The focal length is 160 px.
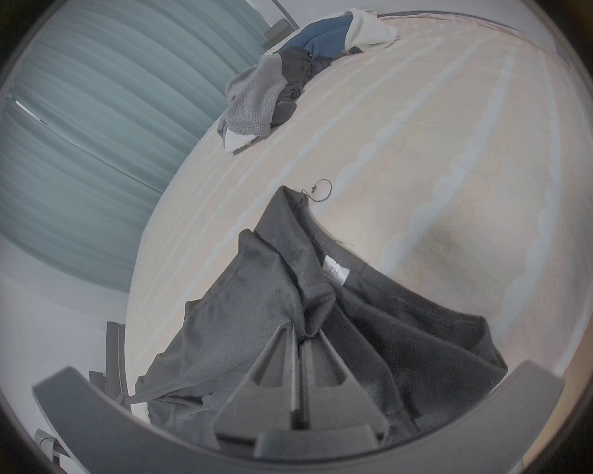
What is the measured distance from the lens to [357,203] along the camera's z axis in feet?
0.412

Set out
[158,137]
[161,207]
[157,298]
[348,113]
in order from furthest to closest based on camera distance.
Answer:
[158,137] > [161,207] > [157,298] > [348,113]

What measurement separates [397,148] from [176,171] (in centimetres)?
162.3

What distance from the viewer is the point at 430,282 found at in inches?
3.08

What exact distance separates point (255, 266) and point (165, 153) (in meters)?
1.548

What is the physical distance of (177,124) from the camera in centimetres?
95.4

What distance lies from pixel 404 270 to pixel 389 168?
3.28 inches

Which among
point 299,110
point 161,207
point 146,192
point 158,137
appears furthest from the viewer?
point 146,192

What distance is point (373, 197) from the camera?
0.393ft

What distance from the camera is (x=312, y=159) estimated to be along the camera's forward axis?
17.4cm

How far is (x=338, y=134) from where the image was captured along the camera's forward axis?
16.7 centimetres

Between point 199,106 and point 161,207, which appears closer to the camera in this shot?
point 161,207

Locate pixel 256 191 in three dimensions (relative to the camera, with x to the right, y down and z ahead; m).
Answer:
(-0.053, -0.060, 0.211)

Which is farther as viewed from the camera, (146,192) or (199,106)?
(146,192)

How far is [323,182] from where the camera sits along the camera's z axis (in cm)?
15.3

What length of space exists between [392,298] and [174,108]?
1.612 metres

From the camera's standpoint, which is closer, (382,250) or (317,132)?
(382,250)

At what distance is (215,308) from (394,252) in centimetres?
17.6

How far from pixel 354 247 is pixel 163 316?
15.20 inches

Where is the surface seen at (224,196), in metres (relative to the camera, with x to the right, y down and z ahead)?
(-0.122, -0.069, 0.262)

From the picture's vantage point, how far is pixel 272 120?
9.75 inches

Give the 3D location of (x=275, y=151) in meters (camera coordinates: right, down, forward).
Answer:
(-0.031, -0.127, 0.226)

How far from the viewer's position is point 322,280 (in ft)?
0.339
